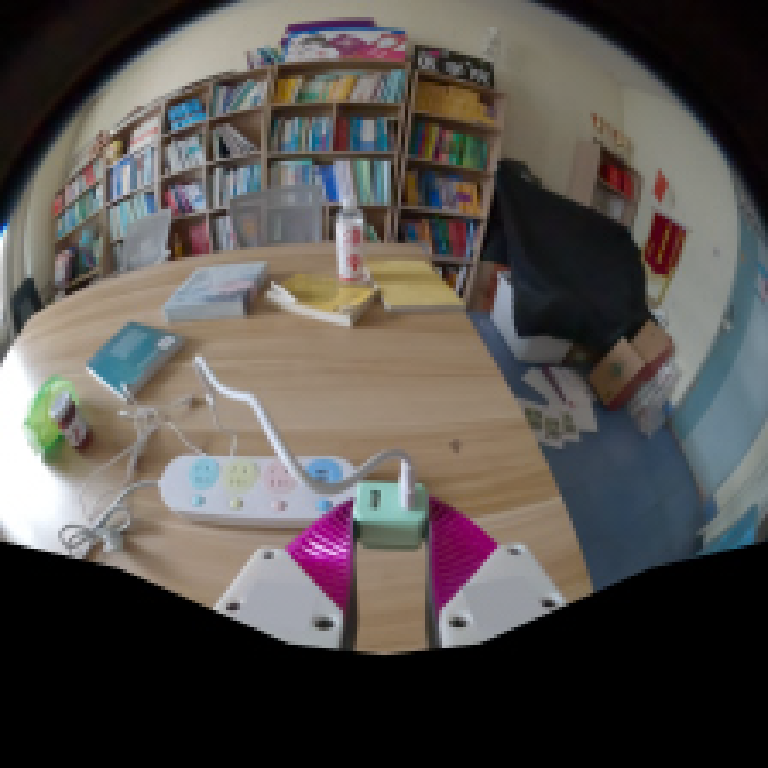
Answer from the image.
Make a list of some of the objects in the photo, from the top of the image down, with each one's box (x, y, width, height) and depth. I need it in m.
- gray chair: [230, 185, 92, 62]; 1.233 m
- yellow book: [367, 261, 99, 51]; 0.665 m
- gray book: [165, 261, 102, 61]; 0.556 m
- cardboard box: [490, 271, 83, 92]; 1.652 m
- yellow book: [264, 274, 113, 52]; 0.585 m
- cardboard box: [590, 339, 55, 72]; 1.391 m
- white power strip: [158, 456, 195, 72]; 0.273 m

